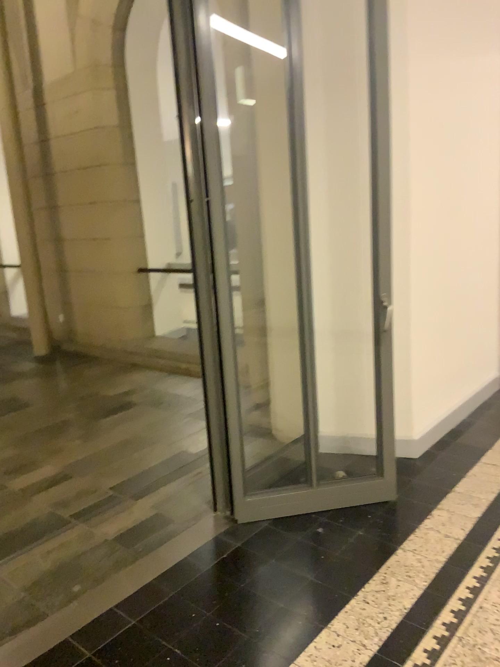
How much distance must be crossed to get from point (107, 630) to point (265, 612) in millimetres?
602

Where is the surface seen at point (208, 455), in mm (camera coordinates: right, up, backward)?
(-204, -653, -2809)

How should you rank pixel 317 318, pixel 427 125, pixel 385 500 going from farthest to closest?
pixel 427 125, pixel 317 318, pixel 385 500

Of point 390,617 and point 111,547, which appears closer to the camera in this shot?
point 390,617

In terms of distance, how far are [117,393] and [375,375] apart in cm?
286

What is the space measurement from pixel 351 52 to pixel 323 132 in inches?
18.9

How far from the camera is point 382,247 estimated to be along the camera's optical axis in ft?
8.56

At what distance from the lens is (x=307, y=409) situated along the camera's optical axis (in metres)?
2.74

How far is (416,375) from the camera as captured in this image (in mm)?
3312

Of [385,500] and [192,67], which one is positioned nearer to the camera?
[192,67]

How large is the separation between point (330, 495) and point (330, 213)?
1478mm

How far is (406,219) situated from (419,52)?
43.2 inches

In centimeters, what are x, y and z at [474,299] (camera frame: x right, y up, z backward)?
(159, 19, -394)

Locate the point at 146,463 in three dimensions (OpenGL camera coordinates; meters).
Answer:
(-0.64, -0.86, -3.49)

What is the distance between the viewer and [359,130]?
3.05m

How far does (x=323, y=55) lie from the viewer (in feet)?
9.52

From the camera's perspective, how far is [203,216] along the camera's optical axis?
8.23 ft

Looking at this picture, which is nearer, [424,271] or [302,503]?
[302,503]

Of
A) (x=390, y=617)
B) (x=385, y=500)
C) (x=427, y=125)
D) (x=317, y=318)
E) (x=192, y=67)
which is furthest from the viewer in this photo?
(x=427, y=125)

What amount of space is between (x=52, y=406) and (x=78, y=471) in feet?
4.96

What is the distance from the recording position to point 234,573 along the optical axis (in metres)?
2.36

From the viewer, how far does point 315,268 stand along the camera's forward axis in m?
2.80

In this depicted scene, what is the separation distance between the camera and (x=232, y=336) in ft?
8.55
